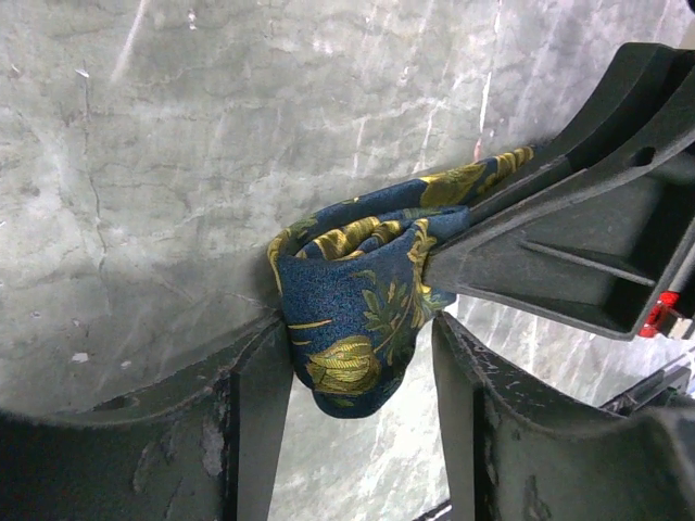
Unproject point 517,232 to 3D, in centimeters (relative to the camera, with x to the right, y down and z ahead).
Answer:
(5.7, -0.9, 15.2)

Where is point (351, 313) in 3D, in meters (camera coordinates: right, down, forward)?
(0.001, 0.014, 0.126)

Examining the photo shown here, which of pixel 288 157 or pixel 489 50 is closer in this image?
pixel 288 157

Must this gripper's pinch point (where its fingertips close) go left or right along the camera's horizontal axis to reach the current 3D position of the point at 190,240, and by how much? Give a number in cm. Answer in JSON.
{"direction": "left", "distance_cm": 4.8}

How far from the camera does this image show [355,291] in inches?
4.93

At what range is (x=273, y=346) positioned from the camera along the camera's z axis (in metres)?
0.119

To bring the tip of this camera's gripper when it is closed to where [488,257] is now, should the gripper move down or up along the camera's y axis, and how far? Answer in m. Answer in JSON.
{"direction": "up", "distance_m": 0.019}

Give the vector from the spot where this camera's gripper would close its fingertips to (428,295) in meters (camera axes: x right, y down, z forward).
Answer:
(0.022, -0.007, 0.007)

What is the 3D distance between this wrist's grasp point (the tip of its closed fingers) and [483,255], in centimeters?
4.5

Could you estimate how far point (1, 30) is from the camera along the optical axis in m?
0.100

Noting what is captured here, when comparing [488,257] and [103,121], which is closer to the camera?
[103,121]

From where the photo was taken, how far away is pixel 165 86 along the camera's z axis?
4.74 inches

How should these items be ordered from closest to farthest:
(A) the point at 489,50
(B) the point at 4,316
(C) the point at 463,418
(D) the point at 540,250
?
(C) the point at 463,418, (B) the point at 4,316, (D) the point at 540,250, (A) the point at 489,50

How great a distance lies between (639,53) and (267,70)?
137mm

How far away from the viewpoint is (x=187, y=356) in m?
0.140

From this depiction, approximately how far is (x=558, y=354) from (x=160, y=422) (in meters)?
0.291

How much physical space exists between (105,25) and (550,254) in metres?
0.141

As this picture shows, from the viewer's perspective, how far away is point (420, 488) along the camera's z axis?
0.233 meters

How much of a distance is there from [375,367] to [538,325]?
0.176 meters

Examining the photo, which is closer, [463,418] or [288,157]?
[463,418]

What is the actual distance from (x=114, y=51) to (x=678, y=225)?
0.560 ft

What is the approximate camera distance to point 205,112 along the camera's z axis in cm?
12.8

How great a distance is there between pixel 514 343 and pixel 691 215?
13.3cm

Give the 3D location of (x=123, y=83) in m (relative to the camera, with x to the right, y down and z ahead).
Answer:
(-0.053, -0.042, 0.115)

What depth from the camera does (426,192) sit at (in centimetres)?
17.8

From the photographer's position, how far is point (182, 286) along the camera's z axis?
0.442ft

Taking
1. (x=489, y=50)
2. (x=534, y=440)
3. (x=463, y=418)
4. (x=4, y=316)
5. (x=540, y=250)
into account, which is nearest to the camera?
(x=534, y=440)
